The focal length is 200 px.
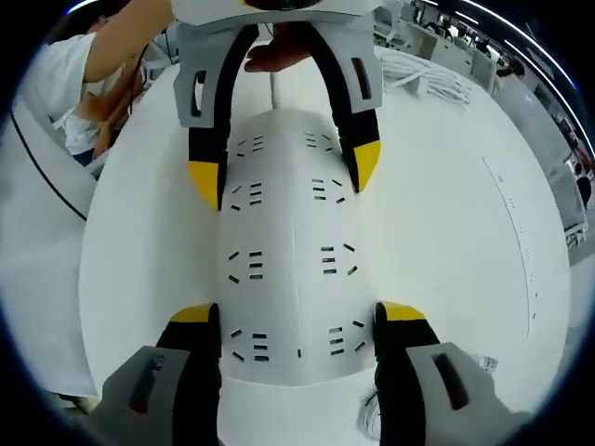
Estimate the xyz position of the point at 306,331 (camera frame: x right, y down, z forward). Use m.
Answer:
(0.005, 0.055, 0.087)

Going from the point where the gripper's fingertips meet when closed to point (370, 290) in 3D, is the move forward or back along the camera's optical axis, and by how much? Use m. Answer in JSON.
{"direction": "back", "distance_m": 0.022}

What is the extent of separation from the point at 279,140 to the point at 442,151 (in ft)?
0.646

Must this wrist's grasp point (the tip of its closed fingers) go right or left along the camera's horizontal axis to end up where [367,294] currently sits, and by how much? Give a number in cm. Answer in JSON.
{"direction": "right", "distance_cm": 3.0}

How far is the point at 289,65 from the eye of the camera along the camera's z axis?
104mm

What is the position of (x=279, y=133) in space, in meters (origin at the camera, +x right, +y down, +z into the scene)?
(-0.013, -0.064, 0.132)

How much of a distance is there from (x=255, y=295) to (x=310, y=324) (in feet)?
0.106

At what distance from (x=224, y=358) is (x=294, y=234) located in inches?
3.30

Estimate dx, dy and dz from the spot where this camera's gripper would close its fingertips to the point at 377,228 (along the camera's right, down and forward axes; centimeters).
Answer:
(5.0, -5.1, 1.3)

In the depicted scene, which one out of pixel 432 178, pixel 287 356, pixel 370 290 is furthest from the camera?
pixel 432 178

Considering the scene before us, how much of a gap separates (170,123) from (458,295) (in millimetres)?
367

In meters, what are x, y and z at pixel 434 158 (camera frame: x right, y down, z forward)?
(0.155, -0.071, 0.173)

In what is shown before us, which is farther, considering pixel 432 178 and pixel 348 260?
pixel 432 178

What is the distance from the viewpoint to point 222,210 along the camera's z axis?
0.125 meters

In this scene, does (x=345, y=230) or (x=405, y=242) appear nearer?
(x=345, y=230)

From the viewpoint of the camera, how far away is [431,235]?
13.8cm

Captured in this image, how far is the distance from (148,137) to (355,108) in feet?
0.818

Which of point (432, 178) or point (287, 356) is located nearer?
point (287, 356)

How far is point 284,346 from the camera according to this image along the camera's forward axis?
8.5 cm

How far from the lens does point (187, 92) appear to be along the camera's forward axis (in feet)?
0.244

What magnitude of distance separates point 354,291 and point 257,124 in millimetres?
139

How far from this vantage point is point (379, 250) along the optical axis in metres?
0.134

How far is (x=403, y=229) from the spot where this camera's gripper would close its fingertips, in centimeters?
8.9

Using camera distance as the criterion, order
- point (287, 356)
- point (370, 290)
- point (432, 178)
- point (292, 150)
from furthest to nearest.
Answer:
point (432, 178) → point (292, 150) → point (370, 290) → point (287, 356)

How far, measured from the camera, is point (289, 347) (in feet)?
0.277

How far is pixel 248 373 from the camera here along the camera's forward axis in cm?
8.1

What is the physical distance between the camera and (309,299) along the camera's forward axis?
9.4 centimetres
